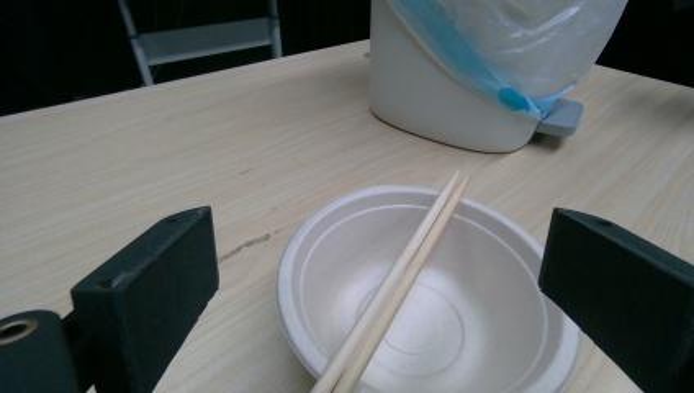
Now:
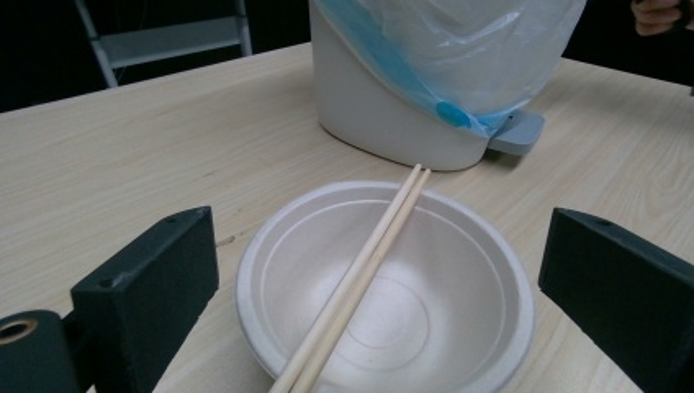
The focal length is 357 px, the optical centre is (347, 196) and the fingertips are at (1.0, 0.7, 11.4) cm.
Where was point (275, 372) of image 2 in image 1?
[316, 370]
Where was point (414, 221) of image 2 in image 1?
[452, 229]
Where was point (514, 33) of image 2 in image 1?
[574, 25]
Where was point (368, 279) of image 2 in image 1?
[409, 285]
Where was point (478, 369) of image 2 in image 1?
[520, 383]
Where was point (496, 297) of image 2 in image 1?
[537, 310]
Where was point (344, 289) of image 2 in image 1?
[386, 293]
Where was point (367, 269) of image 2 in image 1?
[407, 274]
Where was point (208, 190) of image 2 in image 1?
[243, 188]
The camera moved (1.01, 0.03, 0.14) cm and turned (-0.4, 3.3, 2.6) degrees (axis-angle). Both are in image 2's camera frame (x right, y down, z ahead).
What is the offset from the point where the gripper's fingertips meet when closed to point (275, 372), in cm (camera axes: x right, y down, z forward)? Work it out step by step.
Same point in image 1: (316, 370)
Lens distortion: small
Without the rotation = (316, 370) rotated by (0.4, -3.3, -2.6) degrees = (303, 370)
Parallax in x = 303 − 275 = 28 px
Pixels from centre = 303 − 347 = -44 px
Depth = (focal length × move right − pixels from centre × move ahead) ÷ parallax = (357 × 1.01 − (-44) × 0.14) ÷ 28 = (360.57 − (-6.16)) ÷ 28 = 366.73 ÷ 28 = 13.1 cm
Right of the camera = (x − centre x) × depth ÷ focal length = (275 − 347) × 13.1 ÷ 357 = -2.6 cm
Down from the camera = (y − centre y) × depth ÷ focal length = (372 − 196) × 13.1 ÷ 357 = 6.5 cm
From the fingertips = (right, down, depth) − fingertips = (-2.6, 6.5, 13.1) − (1.0, 0.7, 11.4) = (-3.6, 5.8, 1.7) cm
Would closing now pinch that exact spot? no
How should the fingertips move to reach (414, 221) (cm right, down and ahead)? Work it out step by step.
Same point in image 1: (452, 229)
Lens distortion: small
Without the rotation = (452, 229) rotated by (0.4, -3.3, -2.6) degrees = (431, 222)
Parallax in x = 431 − 414 = 17 px
Pixels from centre = 431 − 347 = 84 px
Depth = (focal length × move right − pixels from centre × move ahead) ÷ parallax = (357 × 1.01 − 84 × 0.14) ÷ 17 = (360.57 − 11.76) ÷ 17 = 348.81 ÷ 17 = 20.5 cm
Right of the camera = (x − centre x) × depth ÷ focal length = (414 − 347) × 20.5 ÷ 357 = 3.8 cm
Down from the camera = (y − centre y) × depth ÷ focal length = (221 − 196) × 20.5 ÷ 357 = 1.4 cm
From the fingertips = (right, down, depth) − fingertips = (3.8, 1.4, 20.5) − (1.0, 0.7, 11.4) = (2.8, 0.7, 9.1) cm
Would closing now pinch that exact spot? no
